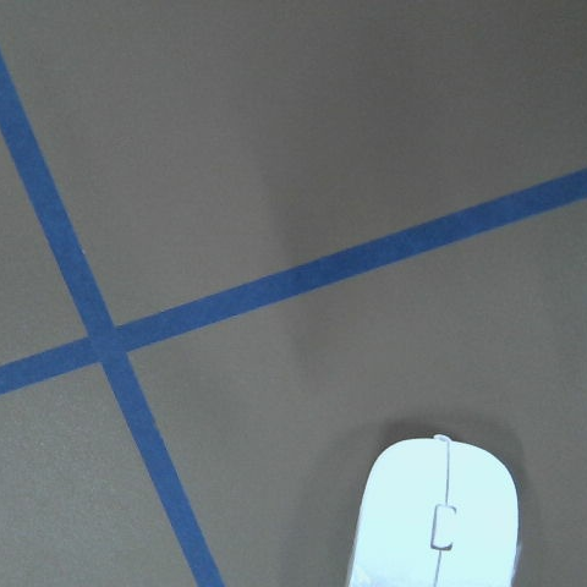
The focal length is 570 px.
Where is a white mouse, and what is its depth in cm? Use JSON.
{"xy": [439, 516], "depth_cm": 19.6}
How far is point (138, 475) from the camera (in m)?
0.22
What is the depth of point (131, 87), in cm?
18.4
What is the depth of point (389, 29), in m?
0.18
